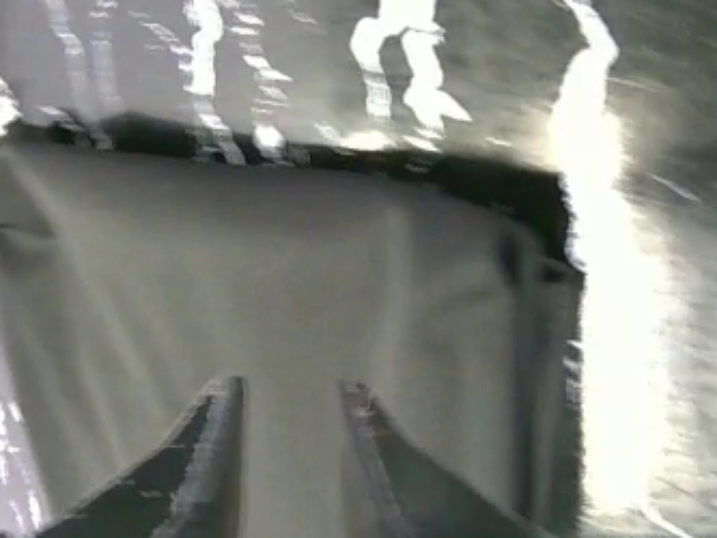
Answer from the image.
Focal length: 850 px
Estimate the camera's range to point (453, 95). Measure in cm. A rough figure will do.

20cm.

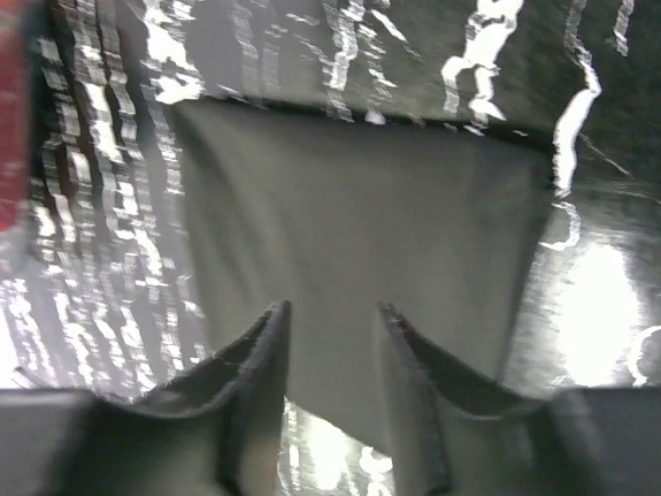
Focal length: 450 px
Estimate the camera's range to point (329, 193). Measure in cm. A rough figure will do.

27cm.

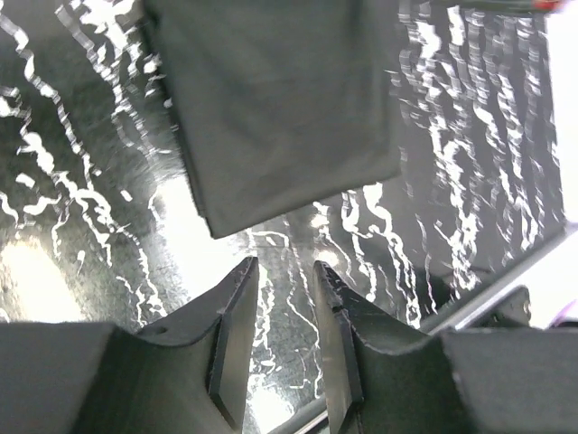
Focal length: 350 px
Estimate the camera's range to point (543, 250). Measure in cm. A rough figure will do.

60cm.

